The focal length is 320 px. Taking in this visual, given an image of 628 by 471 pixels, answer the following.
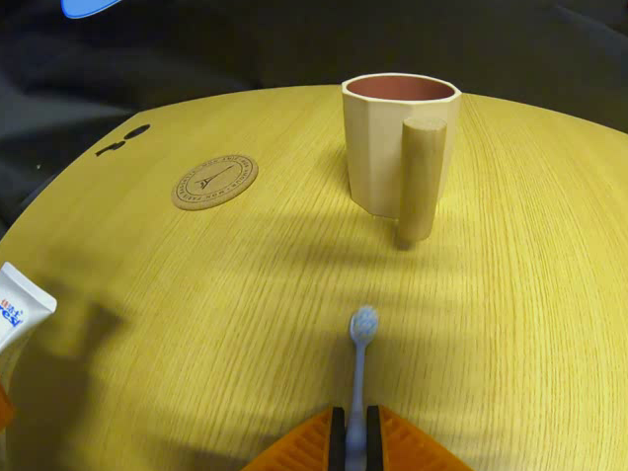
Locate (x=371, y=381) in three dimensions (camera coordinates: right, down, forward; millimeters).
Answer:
(29, 85, 146)

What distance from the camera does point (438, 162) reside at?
0.15m

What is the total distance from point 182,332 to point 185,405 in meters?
0.05

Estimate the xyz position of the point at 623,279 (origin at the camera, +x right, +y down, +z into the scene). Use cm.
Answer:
(23.4, 2.7, 15.4)

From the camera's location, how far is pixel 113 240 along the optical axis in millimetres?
271

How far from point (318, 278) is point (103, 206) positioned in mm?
298

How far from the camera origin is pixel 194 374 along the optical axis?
0.16 metres

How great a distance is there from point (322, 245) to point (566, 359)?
182mm

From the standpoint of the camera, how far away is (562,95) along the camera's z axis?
1.093ft

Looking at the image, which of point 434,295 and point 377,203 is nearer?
point 434,295

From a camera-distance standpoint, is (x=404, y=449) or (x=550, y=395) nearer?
(x=404, y=449)

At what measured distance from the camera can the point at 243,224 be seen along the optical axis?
0.25 metres

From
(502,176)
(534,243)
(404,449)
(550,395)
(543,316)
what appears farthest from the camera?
(502,176)

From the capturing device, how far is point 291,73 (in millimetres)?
468

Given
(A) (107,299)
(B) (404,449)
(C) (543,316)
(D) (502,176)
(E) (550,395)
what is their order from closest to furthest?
(B) (404,449), (E) (550,395), (C) (543,316), (A) (107,299), (D) (502,176)

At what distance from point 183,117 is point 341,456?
1.851 feet

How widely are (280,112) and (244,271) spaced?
0.979 feet

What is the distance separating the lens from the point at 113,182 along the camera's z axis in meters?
0.37

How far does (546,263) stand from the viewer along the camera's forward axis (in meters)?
0.18

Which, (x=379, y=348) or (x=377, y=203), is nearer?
(x=379, y=348)

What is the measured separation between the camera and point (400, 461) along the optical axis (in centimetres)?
7.7

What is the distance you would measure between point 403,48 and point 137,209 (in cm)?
41.4

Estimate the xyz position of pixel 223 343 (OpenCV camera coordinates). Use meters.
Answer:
(-0.056, 0.071, 0.176)
